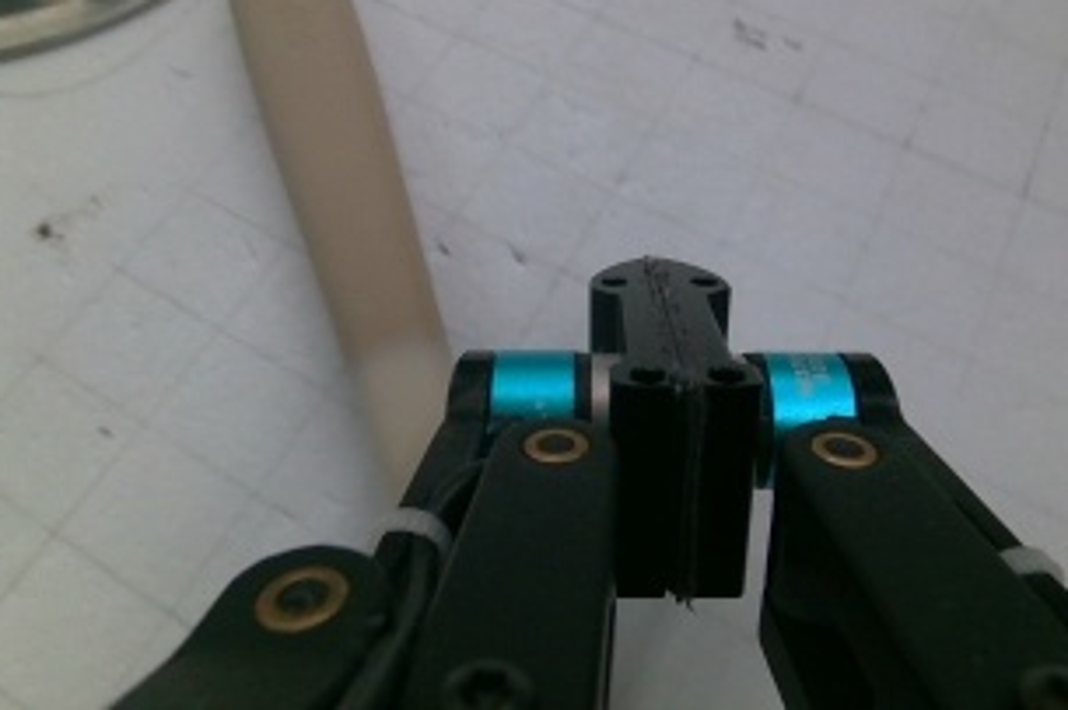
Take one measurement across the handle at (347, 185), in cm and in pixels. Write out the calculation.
Physical span ≈ 2.0 cm
Edge pixels: (291, 203), (402, 169)
Span in the image = √((402 - 291)² + (203 - 169)²) = 116 px
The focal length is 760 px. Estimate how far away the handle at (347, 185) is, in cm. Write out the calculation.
Distance from the camera = focal length · physical span / span in the image = 760 · 2.0 / 116 = 13.1 cm
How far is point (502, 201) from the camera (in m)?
0.15
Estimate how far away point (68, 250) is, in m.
0.14
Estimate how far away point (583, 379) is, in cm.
7.9
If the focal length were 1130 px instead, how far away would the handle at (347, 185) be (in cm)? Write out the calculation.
Distance from the camera = focal length · physical span / span in the image = 1130 · 2.0 / 116 = 19.5 cm
